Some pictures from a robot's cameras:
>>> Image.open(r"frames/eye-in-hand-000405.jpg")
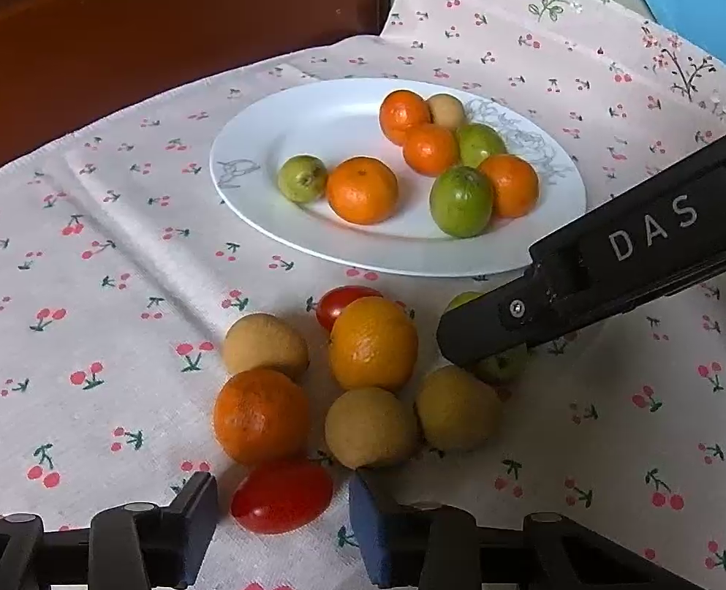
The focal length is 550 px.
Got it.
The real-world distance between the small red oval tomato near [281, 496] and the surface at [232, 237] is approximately 5.5 inches.
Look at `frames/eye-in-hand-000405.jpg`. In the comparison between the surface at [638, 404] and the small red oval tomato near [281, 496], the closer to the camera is the small red oval tomato near [281, 496].
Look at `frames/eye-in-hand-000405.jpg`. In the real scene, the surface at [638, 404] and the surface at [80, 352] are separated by 8.8 inches, point to point.
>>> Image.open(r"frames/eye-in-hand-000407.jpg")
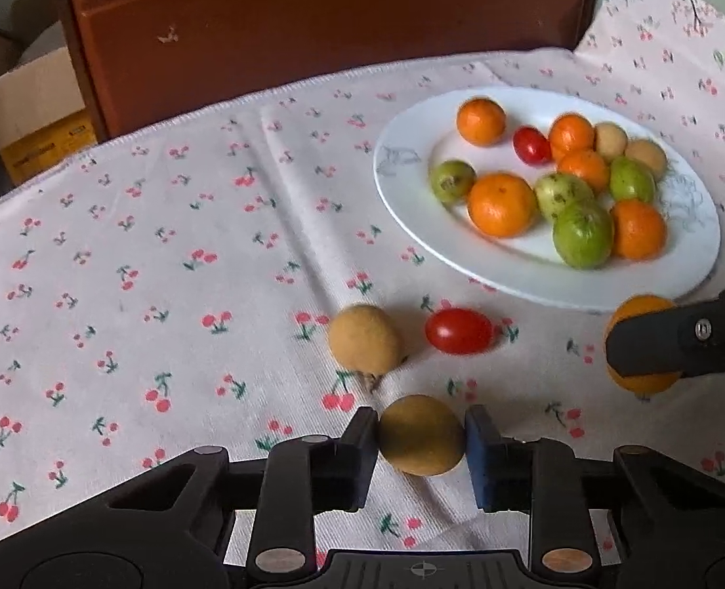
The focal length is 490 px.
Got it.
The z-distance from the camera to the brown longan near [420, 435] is 5.5 inches.
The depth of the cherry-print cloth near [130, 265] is 9.5 inches.
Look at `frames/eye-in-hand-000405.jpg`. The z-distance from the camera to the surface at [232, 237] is 9.8 inches.
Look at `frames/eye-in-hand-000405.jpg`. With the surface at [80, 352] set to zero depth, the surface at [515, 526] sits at -1.7 inches.
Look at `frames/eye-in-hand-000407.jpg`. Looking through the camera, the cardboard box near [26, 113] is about 14.6 inches away.
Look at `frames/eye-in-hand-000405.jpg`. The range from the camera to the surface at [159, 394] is 7.3 inches.
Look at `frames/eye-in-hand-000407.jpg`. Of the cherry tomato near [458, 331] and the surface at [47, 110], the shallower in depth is the cherry tomato near [458, 331].
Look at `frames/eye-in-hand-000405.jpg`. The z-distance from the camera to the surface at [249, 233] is 10.0 inches.
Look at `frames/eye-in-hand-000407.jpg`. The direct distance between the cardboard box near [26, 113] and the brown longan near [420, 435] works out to 18.5 inches.
